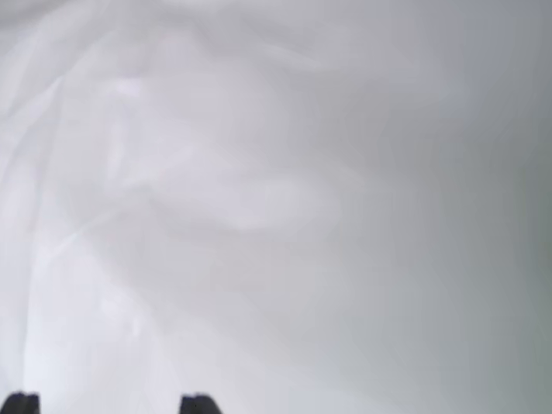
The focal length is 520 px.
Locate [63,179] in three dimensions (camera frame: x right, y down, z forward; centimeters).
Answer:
(-7.4, -0.8, 17.5)

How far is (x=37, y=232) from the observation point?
0.607 ft

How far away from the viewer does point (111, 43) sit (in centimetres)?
16.4

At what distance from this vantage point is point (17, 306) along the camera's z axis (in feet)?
0.64

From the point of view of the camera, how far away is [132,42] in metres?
0.16

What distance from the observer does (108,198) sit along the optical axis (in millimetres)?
168

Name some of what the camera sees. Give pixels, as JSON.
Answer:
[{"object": "raincoat", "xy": [338, 195]}]

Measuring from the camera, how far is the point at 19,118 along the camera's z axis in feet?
0.61

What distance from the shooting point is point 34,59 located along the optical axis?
18.1 cm

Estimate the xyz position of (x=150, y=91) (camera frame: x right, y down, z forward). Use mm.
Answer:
(-38, -33, 156)

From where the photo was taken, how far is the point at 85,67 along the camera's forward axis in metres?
0.17

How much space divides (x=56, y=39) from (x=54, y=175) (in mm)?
48
